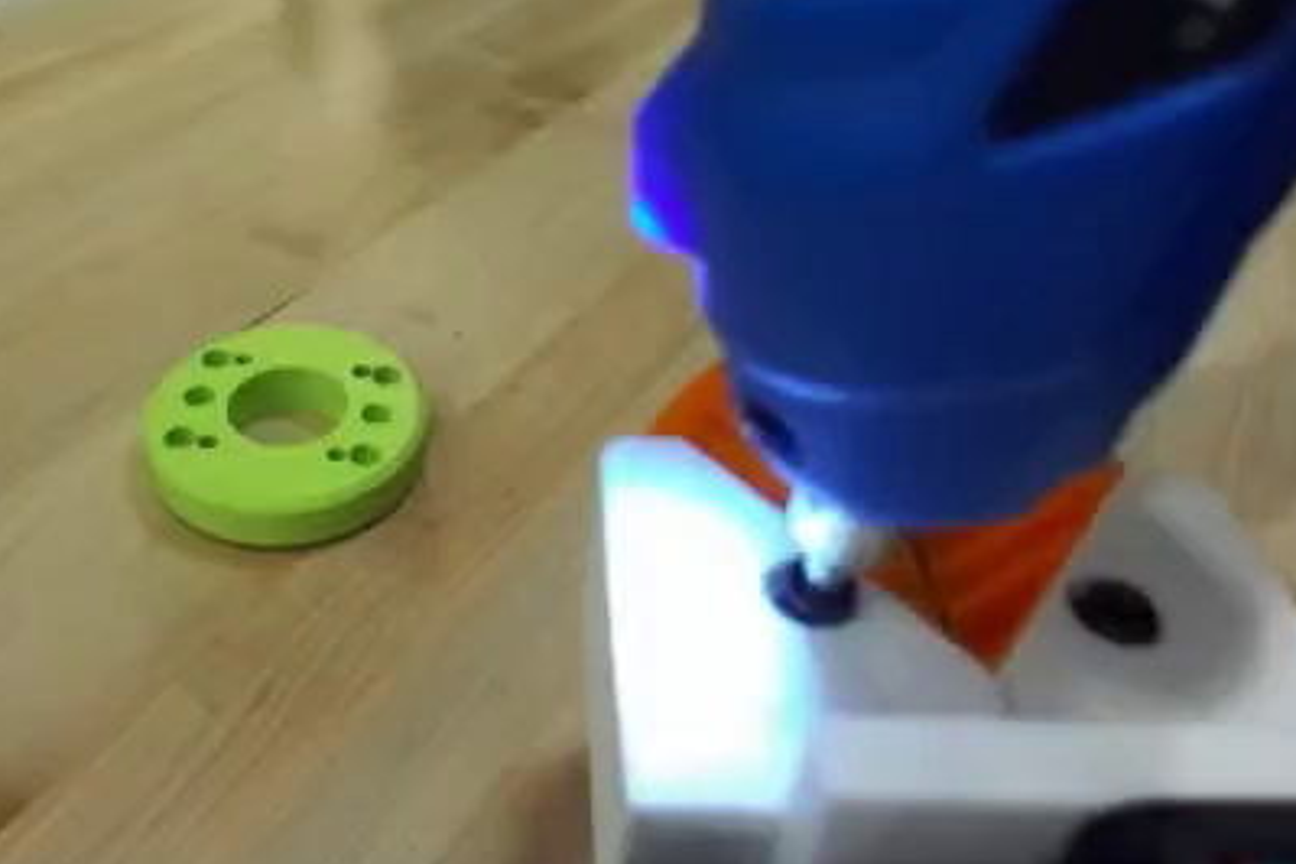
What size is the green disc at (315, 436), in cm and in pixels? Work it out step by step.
Actual span ≈ 8.7 cm
Opposite edges: (144, 436), (423, 436)
Span in pixels = 423 - 144 = 279 px
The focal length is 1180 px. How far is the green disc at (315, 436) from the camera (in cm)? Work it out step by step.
Distance from the camera = focal length * actual span / span in pixels = 1180 * 8.7 / 279 = 36.8 cm
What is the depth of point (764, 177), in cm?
10.3
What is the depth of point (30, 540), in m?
0.359
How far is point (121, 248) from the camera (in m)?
0.479
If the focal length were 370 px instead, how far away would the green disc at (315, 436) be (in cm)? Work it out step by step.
Distance from the camera = focal length * actual span / span in pixels = 370 * 8.7 / 279 = 11.5 cm
